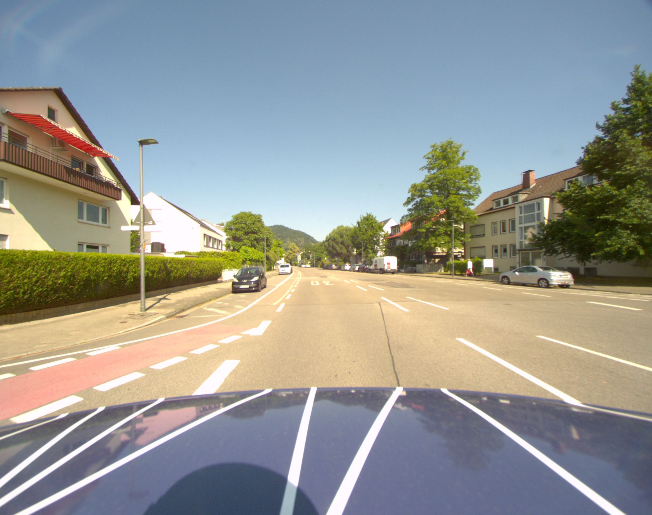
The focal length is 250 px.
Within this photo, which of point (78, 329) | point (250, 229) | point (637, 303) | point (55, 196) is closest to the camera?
point (78, 329)

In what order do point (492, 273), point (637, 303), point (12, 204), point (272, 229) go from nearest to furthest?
point (637, 303) < point (12, 204) < point (492, 273) < point (272, 229)

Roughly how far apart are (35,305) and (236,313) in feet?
17.2

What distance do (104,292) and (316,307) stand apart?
24.8 ft

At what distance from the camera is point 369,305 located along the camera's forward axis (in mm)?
9708

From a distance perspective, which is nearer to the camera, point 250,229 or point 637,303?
point 637,303

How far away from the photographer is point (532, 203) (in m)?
26.4

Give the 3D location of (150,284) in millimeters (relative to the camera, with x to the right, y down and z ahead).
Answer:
(-7947, 1216, 11059)

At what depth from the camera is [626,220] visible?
48.5 feet

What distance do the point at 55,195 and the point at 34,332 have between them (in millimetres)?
12719

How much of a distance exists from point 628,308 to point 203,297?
56.3 feet

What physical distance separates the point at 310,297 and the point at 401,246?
115ft

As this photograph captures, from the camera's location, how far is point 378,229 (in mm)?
52642

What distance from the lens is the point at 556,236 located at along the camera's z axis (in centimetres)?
2013

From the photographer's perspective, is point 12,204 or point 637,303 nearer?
point 637,303

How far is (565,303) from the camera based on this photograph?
10.2 metres

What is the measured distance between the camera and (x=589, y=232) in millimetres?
16517

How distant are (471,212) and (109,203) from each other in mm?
35062

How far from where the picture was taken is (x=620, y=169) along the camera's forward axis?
16570 mm

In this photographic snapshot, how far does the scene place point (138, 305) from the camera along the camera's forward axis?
9.98 meters

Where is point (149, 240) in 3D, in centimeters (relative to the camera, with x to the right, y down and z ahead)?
(-2226, -217, 3083)

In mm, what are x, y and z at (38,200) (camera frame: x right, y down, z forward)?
(-15671, -3100, 13096)

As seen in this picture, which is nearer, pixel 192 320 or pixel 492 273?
pixel 192 320
